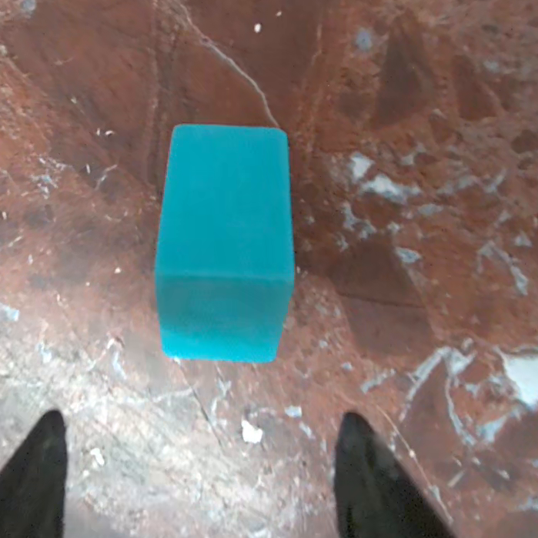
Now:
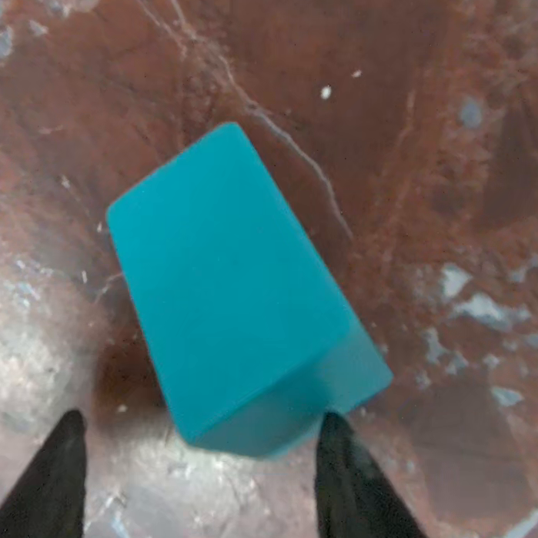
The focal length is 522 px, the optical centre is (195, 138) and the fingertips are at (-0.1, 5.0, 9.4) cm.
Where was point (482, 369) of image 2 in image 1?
[387, 234]
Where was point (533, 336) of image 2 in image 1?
[424, 207]
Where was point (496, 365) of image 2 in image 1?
[398, 230]
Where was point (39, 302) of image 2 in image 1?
[56, 189]
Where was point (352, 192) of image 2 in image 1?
[281, 100]
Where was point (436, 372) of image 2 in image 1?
[351, 237]
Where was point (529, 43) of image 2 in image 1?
out of view
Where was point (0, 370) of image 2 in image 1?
[27, 242]
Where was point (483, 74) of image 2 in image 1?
[370, 10]
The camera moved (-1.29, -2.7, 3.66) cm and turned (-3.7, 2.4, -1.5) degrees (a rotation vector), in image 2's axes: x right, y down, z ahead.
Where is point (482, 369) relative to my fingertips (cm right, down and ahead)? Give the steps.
In image 1: (387, 234)
Lens distortion: small
Corrected for the turn = (387, 234) rotated by (3.7, -2.4, 1.5) degrees = (359, 203)
Disparity in y = 203 − 369 = -166 px
Pixels from centre = 203 − 138 = 65 px
Depth = (focal length × move down − pixels from centre × move ahead) ÷ disparity = (522 × (-2.7) − 65 × 3.66) ÷ (-166) = (-1409.4 − 237.9) ÷ (-166) = -1647.3 ÷ (-166) = 9.9 cm
Right of the camera ≈ 5.5 cm
Down from the camera ≈ 4.1 cm
From the fingertips = (right, down, depth) − fingertips = (5.5, 4.1, 9.9) − (-0.1, 5.0, 9.4) = (5.6, -0.9, 0.5) cm
Is that point where the fingertips would close? no
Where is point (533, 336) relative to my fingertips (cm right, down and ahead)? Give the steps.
In image 1: (424, 207)
Lens distortion: small
Corrected for the turn = (424, 207) rotated by (3.7, -2.4, 1.5) degrees = (396, 178)
Disparity in y = 178 − 336 = -158 px
Pixels from centre = 178 − 138 = 40 px
Depth = (focal length × move down − pixels from centre × move ahead) ÷ disparity = (522 × (-2.7) − 40 × 3.66) ÷ (-158) = (-1409.4 − 146.4) ÷ (-158) = -1555.8 ÷ (-158) = 9.8 cm
Right of the camera ≈ 6.4 cm
Down from the camera ≈ 3.5 cm
From the fingertips = (right, down, depth) − fingertips = (6.4, 3.5, 9.8) − (-0.1, 5.0, 9.4) = (6.5, -1.5, 0.4) cm
Is that point where the fingertips would close? no
